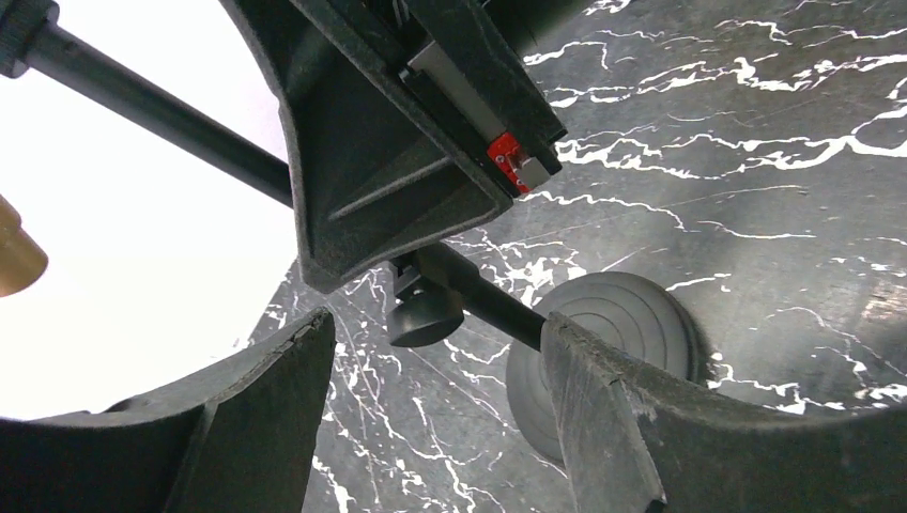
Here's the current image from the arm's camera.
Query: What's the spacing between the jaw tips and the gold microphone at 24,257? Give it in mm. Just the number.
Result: 150
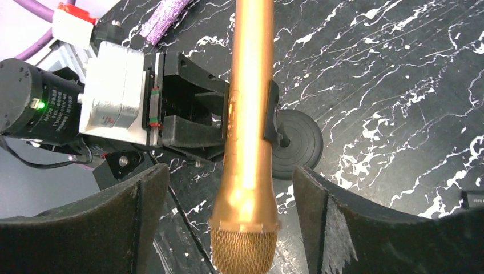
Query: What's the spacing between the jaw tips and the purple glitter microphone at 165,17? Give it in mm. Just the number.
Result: 449
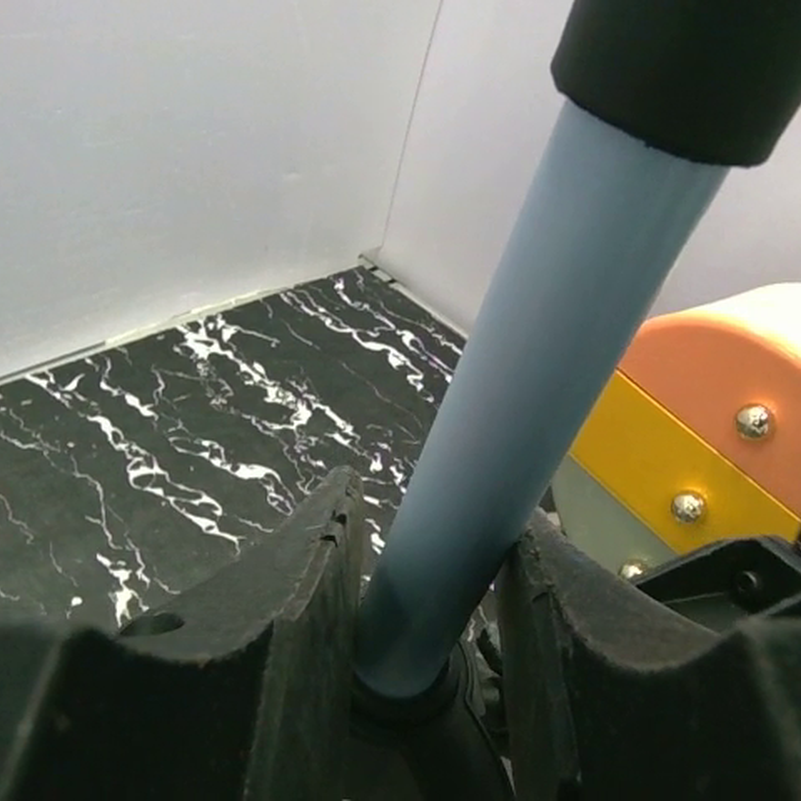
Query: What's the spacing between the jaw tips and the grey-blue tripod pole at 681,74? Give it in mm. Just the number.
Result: 100
